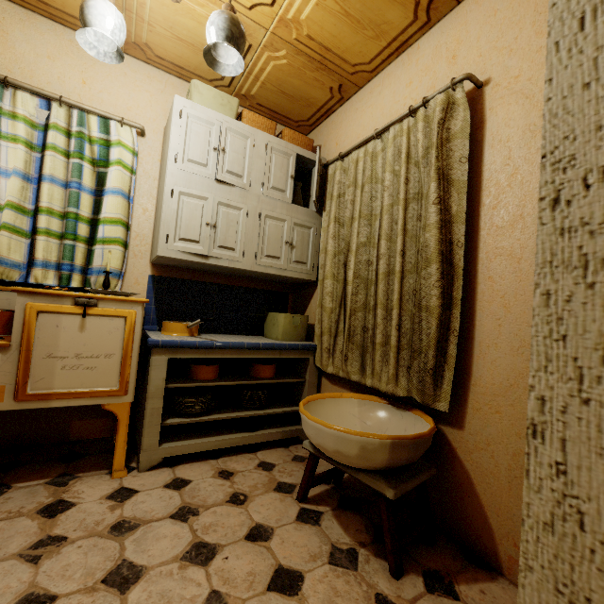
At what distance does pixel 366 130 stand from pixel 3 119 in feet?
8.04

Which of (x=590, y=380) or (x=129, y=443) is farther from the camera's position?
(x=129, y=443)

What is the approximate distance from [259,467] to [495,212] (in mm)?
2051

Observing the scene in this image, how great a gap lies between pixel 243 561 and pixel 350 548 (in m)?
0.48

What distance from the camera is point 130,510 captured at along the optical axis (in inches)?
59.2

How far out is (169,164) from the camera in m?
2.05

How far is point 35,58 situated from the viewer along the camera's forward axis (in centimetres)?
205

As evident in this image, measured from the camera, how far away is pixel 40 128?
205 centimetres

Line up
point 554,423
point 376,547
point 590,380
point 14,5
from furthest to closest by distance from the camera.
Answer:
point 14,5 > point 376,547 > point 554,423 > point 590,380

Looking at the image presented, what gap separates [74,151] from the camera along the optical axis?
6.88ft

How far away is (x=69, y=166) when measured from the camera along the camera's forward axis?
210cm

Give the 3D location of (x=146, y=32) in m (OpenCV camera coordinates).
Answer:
(-1.09, -1.90, 2.12)

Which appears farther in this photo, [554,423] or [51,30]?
[51,30]

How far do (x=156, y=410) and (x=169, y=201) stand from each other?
1.37 metres

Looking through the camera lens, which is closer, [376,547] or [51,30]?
[376,547]

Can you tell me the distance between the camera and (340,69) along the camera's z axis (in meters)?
2.30

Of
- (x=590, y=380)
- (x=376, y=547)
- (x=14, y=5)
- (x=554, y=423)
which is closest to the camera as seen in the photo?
(x=590, y=380)

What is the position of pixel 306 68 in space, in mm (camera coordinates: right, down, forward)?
(33, -1790, 2314)

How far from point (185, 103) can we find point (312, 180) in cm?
118

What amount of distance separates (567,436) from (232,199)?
2255 millimetres

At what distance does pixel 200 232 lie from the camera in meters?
2.14

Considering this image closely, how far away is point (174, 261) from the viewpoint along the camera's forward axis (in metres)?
2.23

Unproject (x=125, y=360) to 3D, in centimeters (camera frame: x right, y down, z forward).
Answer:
(-104, 35, 177)
